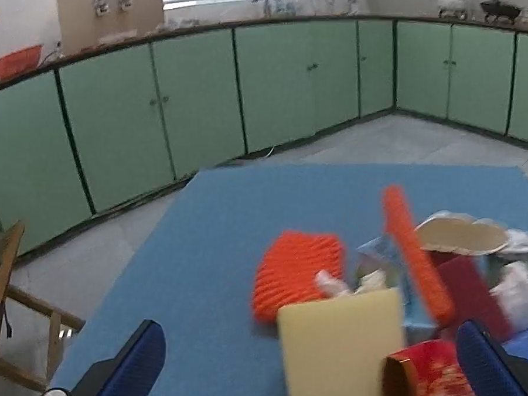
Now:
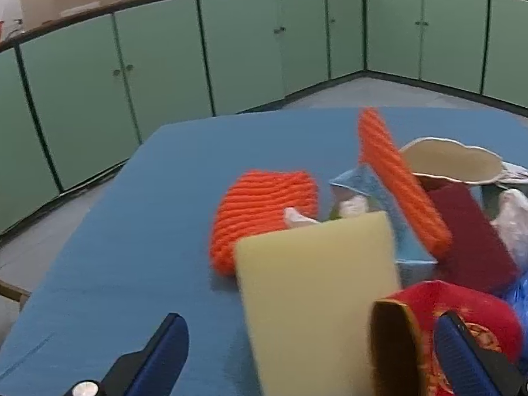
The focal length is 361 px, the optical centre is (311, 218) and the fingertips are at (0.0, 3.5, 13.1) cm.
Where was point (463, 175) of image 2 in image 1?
[471, 247]
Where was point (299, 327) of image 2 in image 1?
[326, 374]
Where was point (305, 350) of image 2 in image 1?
[329, 391]
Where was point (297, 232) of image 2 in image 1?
[328, 303]
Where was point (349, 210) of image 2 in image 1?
[369, 282]
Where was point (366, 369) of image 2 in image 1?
out of view
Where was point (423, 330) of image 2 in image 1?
[421, 378]
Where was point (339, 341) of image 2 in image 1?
[356, 385]
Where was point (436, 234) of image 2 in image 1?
[439, 307]
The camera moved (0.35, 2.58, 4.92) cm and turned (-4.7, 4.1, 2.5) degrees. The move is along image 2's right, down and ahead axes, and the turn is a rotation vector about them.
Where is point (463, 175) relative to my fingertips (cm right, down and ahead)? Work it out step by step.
Same point in image 1: (471, 247)
Lens distortion: too large to triangulate
Estimated depth ≈ 24.3 cm
Right of the camera ≈ 11.0 cm
Down from the camera ≈ -3.1 cm
Offset = (right, down, depth) − fingertips = (11.0, -3.1, 24.3) − (0.0, 3.5, 13.1) = (11.0, -6.6, 11.2) cm
Between the fingers? no
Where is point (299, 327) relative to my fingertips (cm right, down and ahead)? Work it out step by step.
Same point in image 1: (326, 374)
Lens distortion: too large to triangulate
Estimated depth ≈ 15.2 cm
Right of the camera ≈ -0.5 cm
Down from the camera ≈ 4.8 cm
Offset = (right, down, depth) − fingertips = (-0.5, 4.8, 15.2) − (0.0, 3.5, 13.1) = (-0.5, 1.3, 2.1) cm
Between the fingers? no
